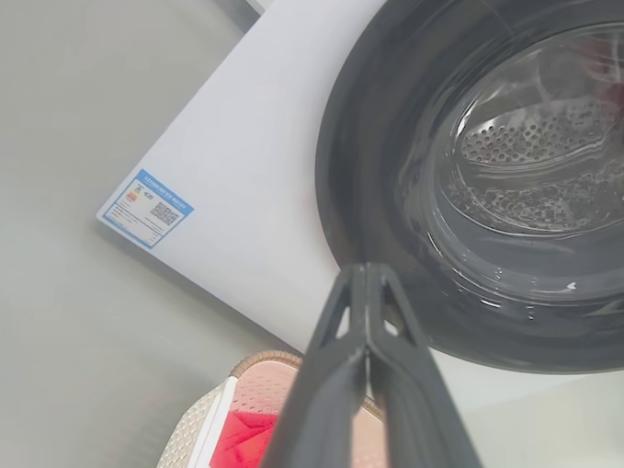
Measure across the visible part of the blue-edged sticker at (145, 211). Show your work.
True size ≈ 6.5 cm
Edge pixels: (122, 192), (169, 230)
Apparent size = sqrt((169 - 122)^2 + (230 - 192)^2) = 60 px
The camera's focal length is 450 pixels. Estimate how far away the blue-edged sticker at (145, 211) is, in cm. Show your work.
Distance = focal length * true size / apparent size = 450 * 6.5 / 60 = 48.8 cm
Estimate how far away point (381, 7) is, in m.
0.33
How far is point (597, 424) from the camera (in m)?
1.58
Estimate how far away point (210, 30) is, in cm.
93.6
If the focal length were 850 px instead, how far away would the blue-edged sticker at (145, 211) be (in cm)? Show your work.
Distance = focal length * true size / apparent size = 850 * 6.5 / 60 = 92.1 cm
